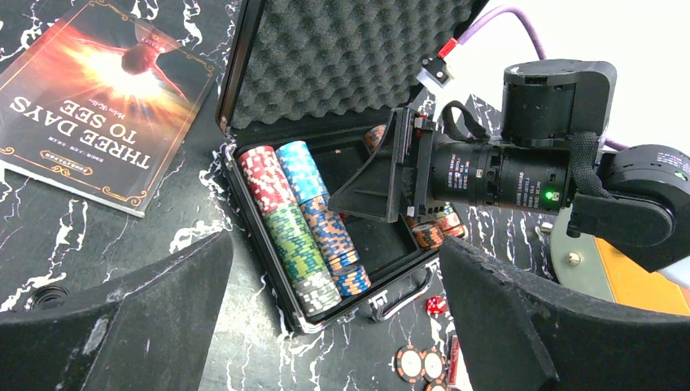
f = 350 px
TCP lateral offset to the red die at (437,305):
right: 0.13 m
estimated depth of the red die at (437,305):
0.46 m
